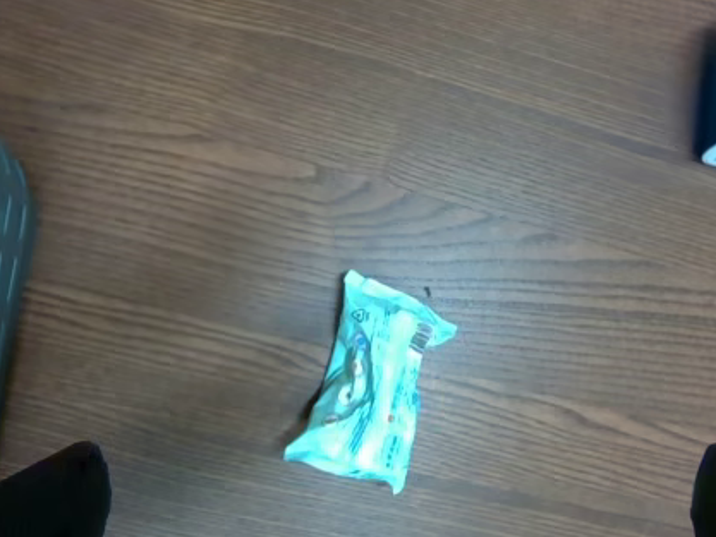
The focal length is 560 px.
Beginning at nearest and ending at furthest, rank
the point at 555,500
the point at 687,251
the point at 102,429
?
the point at 102,429 → the point at 555,500 → the point at 687,251

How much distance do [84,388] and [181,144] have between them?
17.1 cm

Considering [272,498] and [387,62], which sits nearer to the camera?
[272,498]

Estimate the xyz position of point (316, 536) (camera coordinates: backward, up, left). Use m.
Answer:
(-0.370, -0.179, 0.027)

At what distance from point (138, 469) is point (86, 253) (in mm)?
143

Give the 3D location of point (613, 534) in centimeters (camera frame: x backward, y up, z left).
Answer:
(-39.3, -19.6, -18.8)

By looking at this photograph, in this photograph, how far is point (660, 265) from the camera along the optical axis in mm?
419

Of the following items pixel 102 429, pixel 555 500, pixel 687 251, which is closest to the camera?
pixel 102 429

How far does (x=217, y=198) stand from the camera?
386 millimetres

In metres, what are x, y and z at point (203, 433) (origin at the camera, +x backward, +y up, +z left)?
(-0.369, -0.108, 0.100)

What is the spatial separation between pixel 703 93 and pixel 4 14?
0.519 metres

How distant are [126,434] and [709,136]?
0.474 meters

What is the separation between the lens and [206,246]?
382mm

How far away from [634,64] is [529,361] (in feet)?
0.832

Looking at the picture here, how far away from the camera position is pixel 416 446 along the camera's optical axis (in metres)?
0.384

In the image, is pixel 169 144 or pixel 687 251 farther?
pixel 687 251

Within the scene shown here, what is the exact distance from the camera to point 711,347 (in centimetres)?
41.7

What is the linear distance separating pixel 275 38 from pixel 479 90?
153 mm

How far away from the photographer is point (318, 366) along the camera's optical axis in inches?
15.02

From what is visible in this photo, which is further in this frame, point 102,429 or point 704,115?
point 704,115

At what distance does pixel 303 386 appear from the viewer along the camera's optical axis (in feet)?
1.243

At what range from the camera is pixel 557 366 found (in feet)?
1.317

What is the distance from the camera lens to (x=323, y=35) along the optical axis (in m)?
0.407
